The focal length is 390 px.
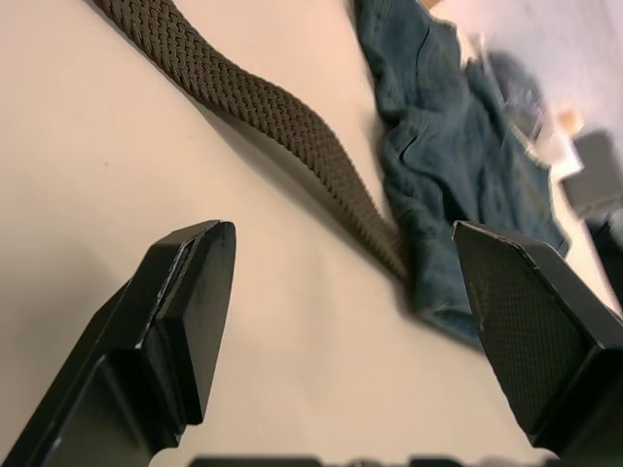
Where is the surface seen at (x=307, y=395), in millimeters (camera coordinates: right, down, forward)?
(-1, 57, 133)

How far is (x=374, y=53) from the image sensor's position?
1.000 ft

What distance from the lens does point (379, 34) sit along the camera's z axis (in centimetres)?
31.6

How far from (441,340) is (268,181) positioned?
131mm

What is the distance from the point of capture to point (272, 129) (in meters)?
0.166

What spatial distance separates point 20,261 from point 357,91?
9.25 inches

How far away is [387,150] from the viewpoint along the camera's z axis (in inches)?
9.63

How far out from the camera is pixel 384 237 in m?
0.202

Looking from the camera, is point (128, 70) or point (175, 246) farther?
point (128, 70)

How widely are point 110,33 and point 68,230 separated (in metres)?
0.082

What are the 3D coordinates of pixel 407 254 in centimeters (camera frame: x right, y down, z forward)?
(5.6, 1.3, 21.7)

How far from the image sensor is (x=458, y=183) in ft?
0.902

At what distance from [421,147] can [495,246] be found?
193mm

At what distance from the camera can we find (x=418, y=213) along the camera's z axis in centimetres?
22.4

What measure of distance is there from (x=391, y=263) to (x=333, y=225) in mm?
39

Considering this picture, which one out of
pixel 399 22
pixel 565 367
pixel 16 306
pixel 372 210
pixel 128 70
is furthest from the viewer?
pixel 399 22

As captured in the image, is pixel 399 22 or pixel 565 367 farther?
pixel 399 22

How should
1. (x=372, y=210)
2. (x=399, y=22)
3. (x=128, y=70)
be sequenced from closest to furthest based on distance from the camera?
(x=128, y=70)
(x=372, y=210)
(x=399, y=22)

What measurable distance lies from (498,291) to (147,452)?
74mm

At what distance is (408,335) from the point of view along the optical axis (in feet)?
0.634

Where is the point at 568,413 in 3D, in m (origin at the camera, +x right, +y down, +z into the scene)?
(0.042, 0.030, 0.061)

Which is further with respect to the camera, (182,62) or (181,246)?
(182,62)

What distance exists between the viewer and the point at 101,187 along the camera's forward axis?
0.112 meters
